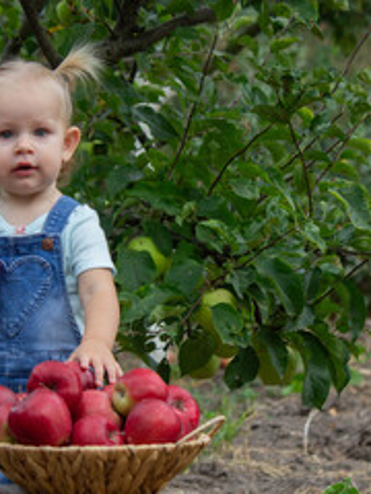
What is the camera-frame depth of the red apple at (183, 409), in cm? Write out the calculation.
Edges: (172, 385), (193, 431)
Actual size across the view ≈ 7.3 cm
Size in pixels = sqrt((193 - 172)^2 + (431 - 385)^2) = 51 px
Focal length ≈ 2590 px
Depth = focal length * actual size / size in pixels = 2590 * 7.3 / 51 = 370.7 cm
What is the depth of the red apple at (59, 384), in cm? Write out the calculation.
Edges: (31, 371), (83, 390)
Actual size across the view ≈ 7.8 cm
Size in pixels = sqrt((83 - 31)^2 + (390 - 371)^2) = 55 px
Depth = focal length * actual size / size in pixels = 2590 * 7.8 / 55 = 367.3 cm
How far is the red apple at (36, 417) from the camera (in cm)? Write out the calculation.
Edges: (7, 420), (72, 420)
Actual size across the view ≈ 9.0 cm
Size in pixels = 72 - 7 = 65 px
Depth = focal length * actual size / size in pixels = 2590 * 9.0 / 65 = 358.6 cm
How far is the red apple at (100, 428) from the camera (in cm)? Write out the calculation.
Edges: (71, 437), (122, 437)
Actual size across the view ≈ 7.3 cm
Size in pixels = 122 - 71 = 51 px
Depth = focal length * actual size / size in pixels = 2590 * 7.3 / 51 = 370.7 cm
